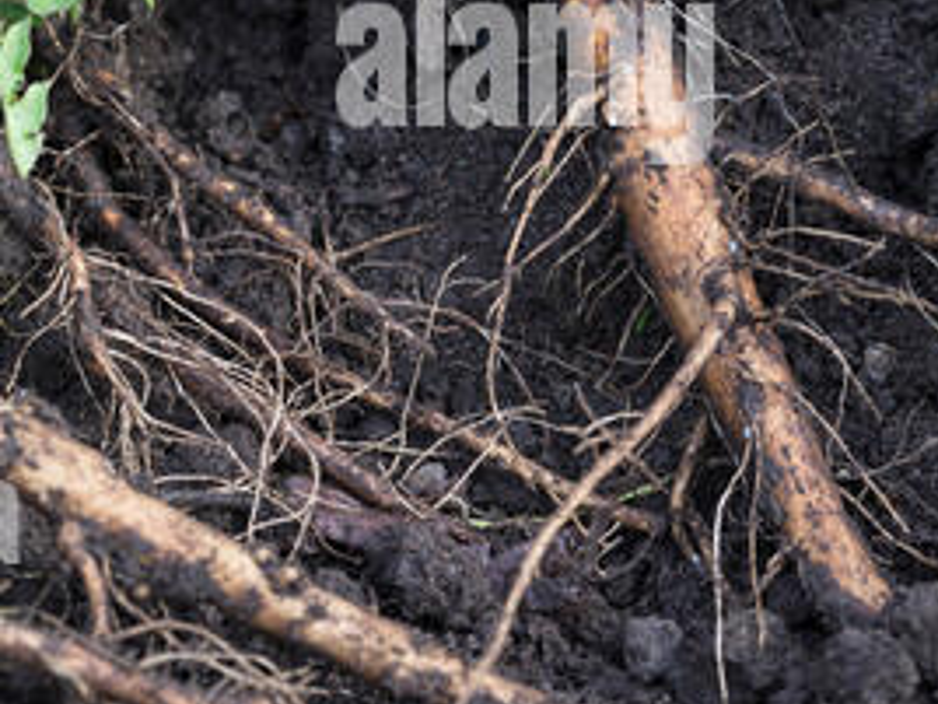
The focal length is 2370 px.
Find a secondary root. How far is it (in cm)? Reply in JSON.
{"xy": [232, 197], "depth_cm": 52.7}
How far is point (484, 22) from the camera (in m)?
0.546
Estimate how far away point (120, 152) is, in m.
0.528
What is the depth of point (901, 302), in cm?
50.9
